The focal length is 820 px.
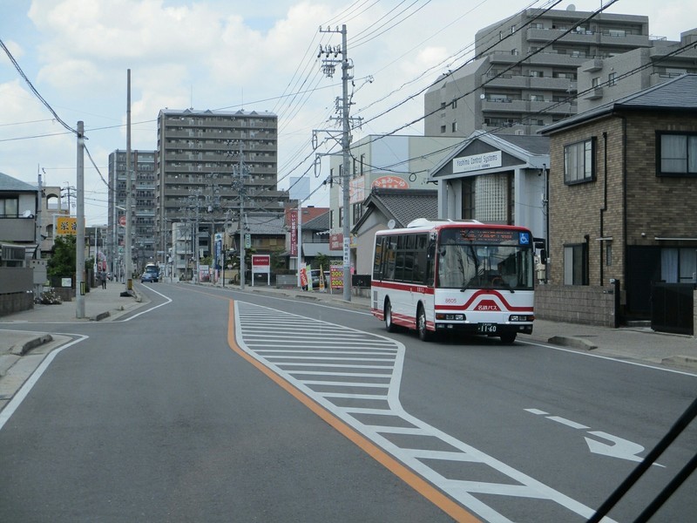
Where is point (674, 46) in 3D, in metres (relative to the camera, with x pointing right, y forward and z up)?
(25.24, 63.78, 16.61)

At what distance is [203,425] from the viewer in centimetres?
920

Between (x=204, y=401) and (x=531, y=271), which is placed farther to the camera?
(x=531, y=271)

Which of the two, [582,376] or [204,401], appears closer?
[204,401]

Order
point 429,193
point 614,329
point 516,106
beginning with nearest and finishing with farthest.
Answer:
point 614,329 < point 429,193 < point 516,106

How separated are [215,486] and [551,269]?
26.2 m

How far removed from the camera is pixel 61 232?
7812 centimetres

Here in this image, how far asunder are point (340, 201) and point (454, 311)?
177 feet

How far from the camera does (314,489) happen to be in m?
6.46

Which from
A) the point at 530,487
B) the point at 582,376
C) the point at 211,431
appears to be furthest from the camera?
the point at 582,376

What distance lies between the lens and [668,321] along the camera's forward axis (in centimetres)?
2222

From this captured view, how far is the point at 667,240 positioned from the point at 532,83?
171ft

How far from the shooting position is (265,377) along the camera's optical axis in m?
13.2

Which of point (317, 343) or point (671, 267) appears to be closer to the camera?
point (317, 343)

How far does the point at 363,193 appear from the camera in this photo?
65188mm

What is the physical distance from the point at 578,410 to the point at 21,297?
28.7 m

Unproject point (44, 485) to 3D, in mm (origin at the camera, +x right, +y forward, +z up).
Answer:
(-2445, 6641, -1807)

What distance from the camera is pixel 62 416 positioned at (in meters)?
9.87

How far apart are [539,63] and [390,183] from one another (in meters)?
20.5

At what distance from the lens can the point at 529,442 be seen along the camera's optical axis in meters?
8.34

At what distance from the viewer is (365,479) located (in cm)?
677

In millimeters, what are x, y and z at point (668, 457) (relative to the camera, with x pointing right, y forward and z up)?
(1888, 4863, -1154)

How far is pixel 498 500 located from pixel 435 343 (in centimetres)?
1433
